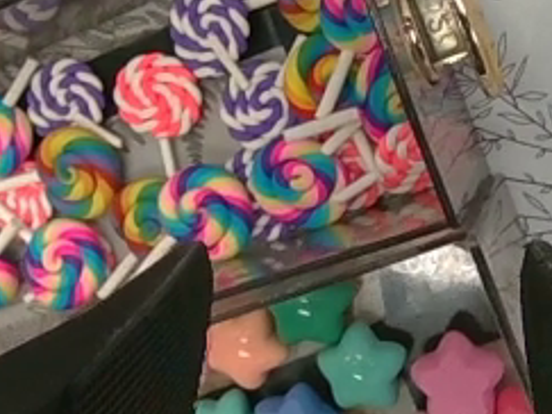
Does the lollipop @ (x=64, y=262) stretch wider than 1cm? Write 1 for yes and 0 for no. 1
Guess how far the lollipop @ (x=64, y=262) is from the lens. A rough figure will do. Maybe 25cm.
